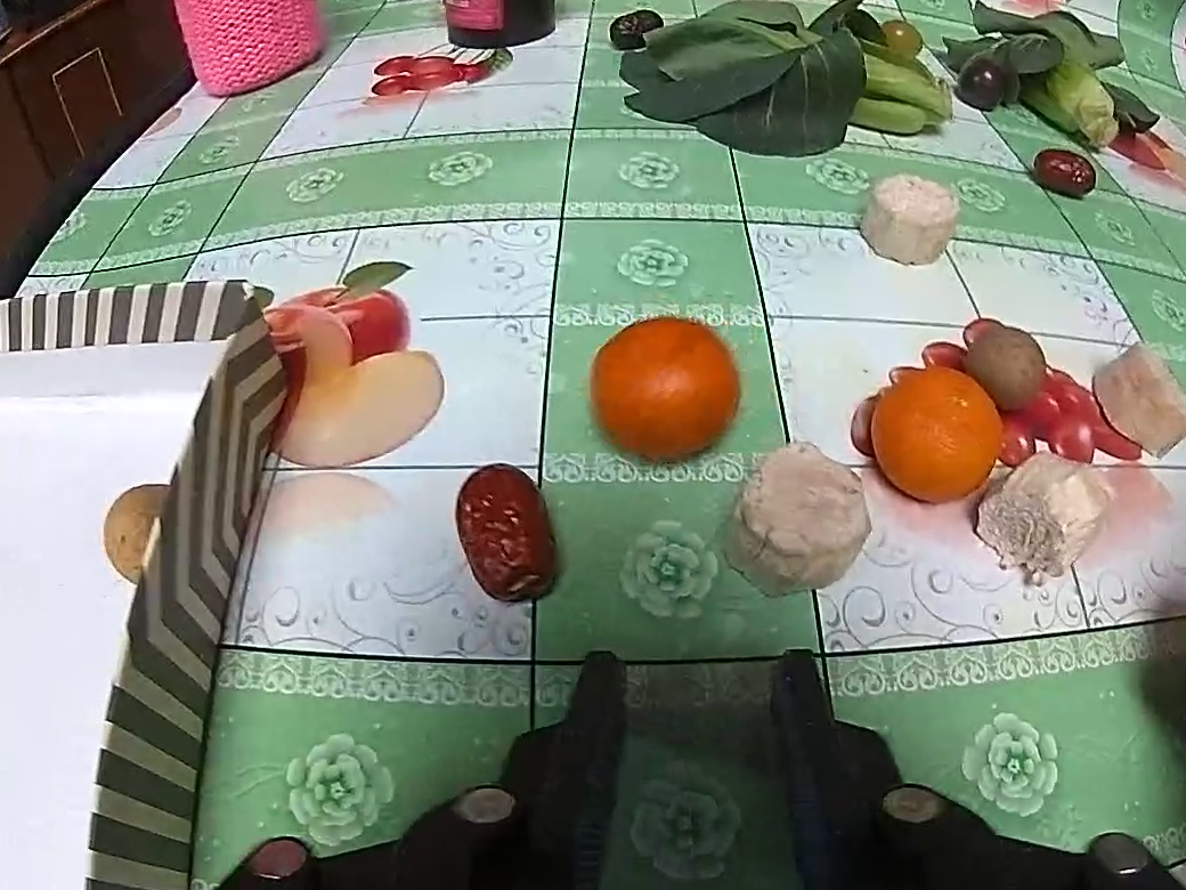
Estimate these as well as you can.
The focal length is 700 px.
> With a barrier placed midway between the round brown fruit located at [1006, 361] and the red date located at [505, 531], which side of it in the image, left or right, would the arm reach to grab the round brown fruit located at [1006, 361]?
right
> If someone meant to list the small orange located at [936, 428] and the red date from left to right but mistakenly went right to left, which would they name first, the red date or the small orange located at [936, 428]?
the small orange
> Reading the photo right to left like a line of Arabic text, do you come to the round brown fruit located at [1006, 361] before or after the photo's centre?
before
